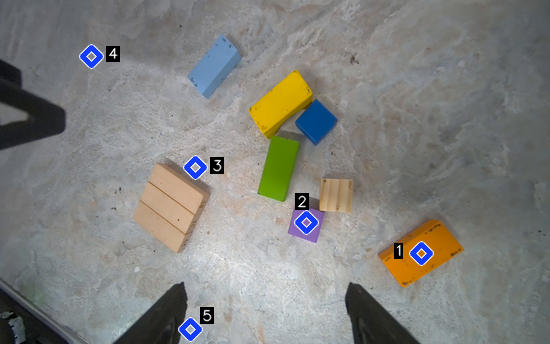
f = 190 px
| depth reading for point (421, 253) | 0.169 meters |
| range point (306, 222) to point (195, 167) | 0.147 meters |
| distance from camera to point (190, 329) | 0.239 meters |
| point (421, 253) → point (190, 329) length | 0.266 meters |
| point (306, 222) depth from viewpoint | 0.192 meters |
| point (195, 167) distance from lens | 0.239 meters |
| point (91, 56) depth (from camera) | 0.279 meters |
